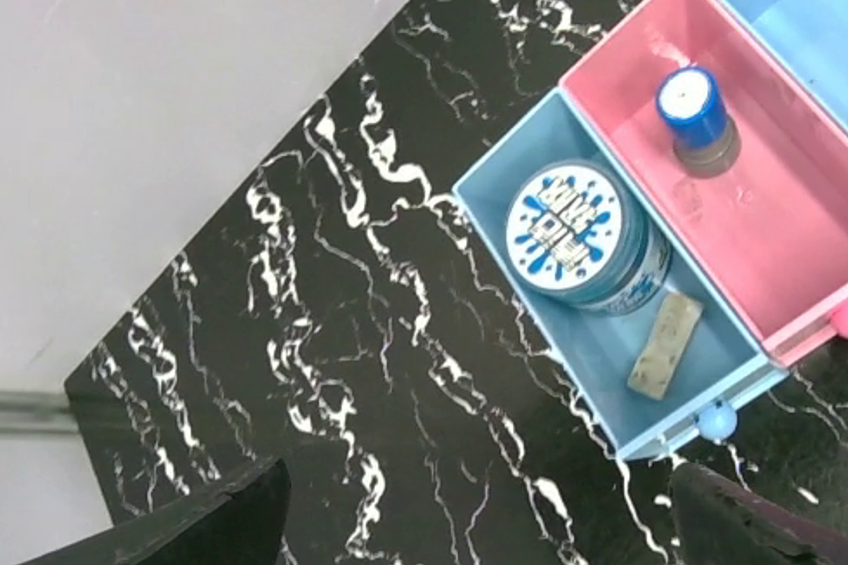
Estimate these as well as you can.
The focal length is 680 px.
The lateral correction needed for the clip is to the right.
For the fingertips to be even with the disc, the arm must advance 6.9 in.
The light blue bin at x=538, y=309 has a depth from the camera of 12.9 in.
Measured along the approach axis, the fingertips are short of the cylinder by 8.1 in.
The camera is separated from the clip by 13.6 in.
